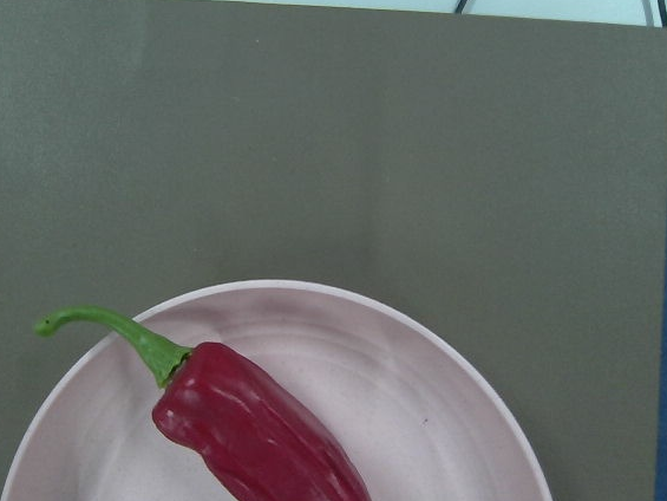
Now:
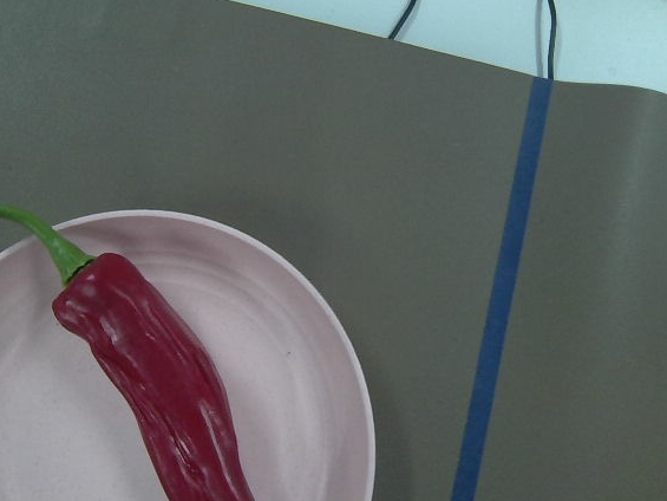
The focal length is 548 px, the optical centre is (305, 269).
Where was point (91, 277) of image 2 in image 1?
[191, 381]
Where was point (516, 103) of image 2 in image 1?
[657, 65]
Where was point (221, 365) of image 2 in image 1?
[348, 443]
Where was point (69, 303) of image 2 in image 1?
[170, 413]
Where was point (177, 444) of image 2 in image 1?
out of view
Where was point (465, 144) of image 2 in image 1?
[601, 129]
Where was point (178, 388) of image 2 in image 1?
[313, 497]
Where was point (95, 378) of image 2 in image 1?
[207, 475]
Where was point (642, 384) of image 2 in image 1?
out of view
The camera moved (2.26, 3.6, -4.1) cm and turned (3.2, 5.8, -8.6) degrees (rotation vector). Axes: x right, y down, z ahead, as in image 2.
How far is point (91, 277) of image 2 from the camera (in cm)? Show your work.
In image 1: (191, 381)
Lens distortion: small
Without the rotation = (191, 381) rotated by (-3.2, -5.8, 8.6) degrees = (111, 393)
Disparity in y = 393 - 277 = 116 px
Pixels from centre = 393 - 269 = 124 px
Depth = (focal length * move down - pixels from centre * move ahead) / disparity = (548 * 3.6 - 124 * (-4.1)) / 116 = (1972.8 - (-508.4)) / 116 = 2481.2 / 116 = 21.4 cm
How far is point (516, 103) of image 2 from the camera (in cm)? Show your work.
In image 1: (657, 65)
Lens distortion: small
Without the rotation = (657, 65) rotated by (-3.2, -5.8, 8.6) degrees = (600, 156)
Disparity in x = 600 - 516 = 84 px
Pixels from centre = 600 - 305 = 295 px
Depth = (focal length * move right - pixels from centre * move ahead) / disparity = (548 * 2.26 - 295 * (-4.1)) / 84 = (1238.48 - (-1209.5)) / 84 = 2447.98 / 84 = 29.1 cm
